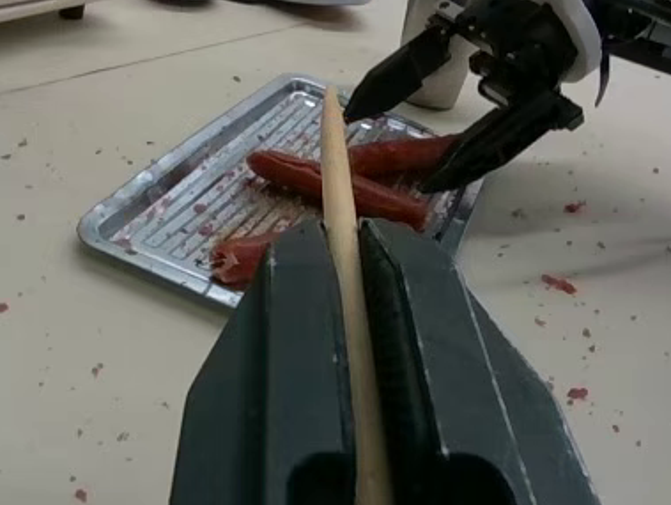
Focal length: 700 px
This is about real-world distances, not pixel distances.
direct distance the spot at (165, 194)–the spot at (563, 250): 19 cm
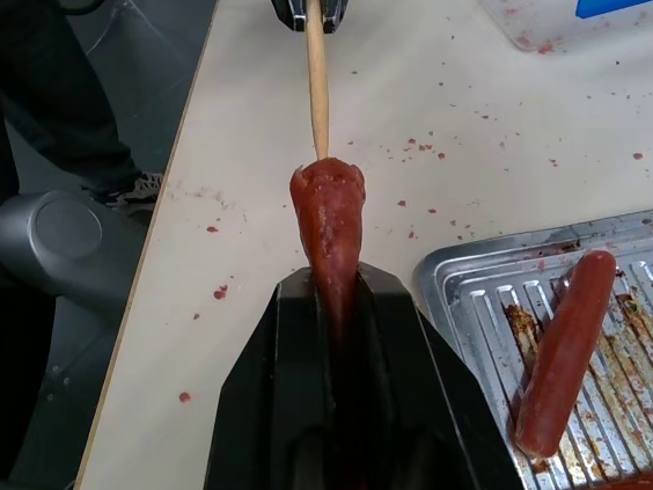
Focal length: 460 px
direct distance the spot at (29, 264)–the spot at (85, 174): 76 cm
